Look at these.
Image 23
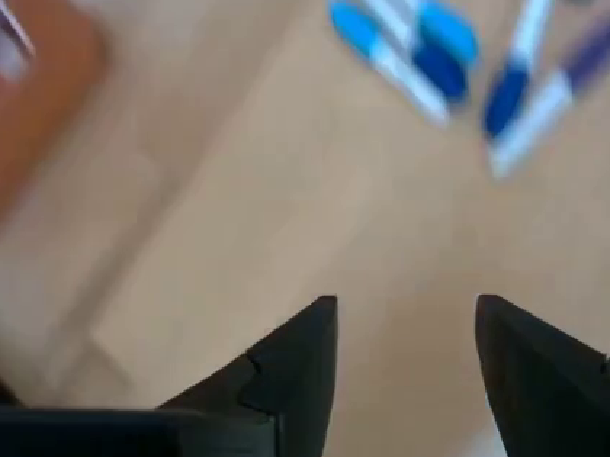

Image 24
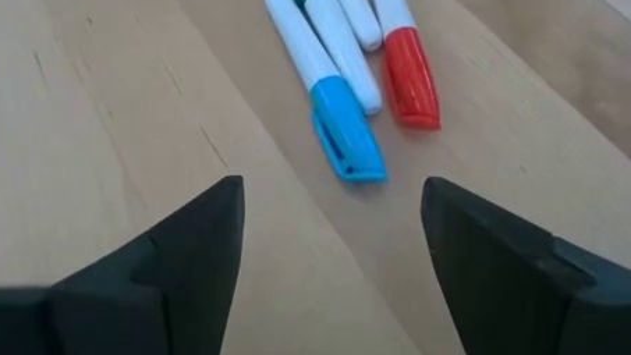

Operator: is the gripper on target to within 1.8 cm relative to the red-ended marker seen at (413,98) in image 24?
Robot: no
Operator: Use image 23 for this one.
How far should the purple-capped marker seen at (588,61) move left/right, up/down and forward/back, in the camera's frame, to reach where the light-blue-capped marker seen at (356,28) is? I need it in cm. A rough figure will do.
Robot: 11 cm to the left / 2 cm up / 2 cm forward
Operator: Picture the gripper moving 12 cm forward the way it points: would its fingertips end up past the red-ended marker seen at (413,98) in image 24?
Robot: yes
